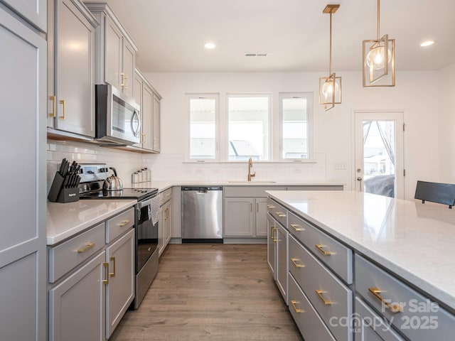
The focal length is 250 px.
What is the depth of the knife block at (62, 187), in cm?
175.6
